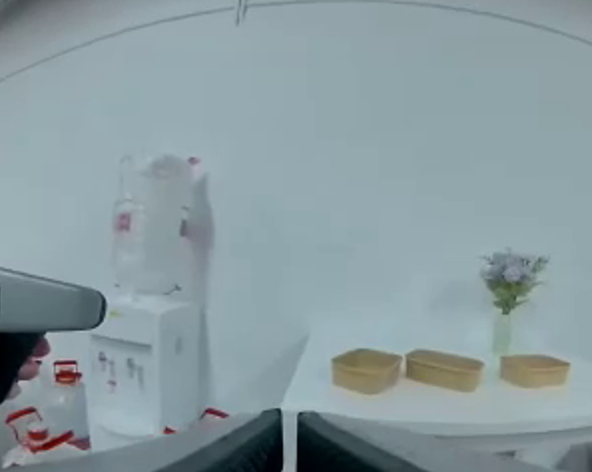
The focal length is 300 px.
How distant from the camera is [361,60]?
1.135 metres

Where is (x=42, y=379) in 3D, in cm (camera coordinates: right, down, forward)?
(-108.1, 58.8, 95.6)

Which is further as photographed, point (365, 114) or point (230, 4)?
point (230, 4)

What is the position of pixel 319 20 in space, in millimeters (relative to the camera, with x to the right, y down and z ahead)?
(106, -940, 1178)

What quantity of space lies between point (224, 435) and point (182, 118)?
132.3 cm

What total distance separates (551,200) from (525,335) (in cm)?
53.9

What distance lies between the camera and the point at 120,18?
1.320m

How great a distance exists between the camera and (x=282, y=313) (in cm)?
105.7

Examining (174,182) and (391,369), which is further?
(174,182)

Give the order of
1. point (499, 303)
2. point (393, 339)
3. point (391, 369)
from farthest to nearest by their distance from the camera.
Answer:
point (393, 339) > point (499, 303) > point (391, 369)

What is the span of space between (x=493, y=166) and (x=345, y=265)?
0.689 m

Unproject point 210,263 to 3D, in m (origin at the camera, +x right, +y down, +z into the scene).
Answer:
(-0.325, 0.104, 1.109)

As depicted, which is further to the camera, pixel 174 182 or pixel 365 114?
pixel 365 114

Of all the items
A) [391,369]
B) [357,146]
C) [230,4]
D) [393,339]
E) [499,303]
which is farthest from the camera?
[230,4]

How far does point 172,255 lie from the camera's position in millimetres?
970

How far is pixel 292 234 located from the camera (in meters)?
1.086

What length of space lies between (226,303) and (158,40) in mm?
1288

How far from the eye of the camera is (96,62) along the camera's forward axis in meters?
1.304

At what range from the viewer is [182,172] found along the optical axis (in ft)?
3.290

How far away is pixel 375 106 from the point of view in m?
1.106

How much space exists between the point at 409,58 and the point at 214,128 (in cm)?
84.4

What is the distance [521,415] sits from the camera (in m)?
0.404

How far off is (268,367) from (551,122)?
5.012 ft
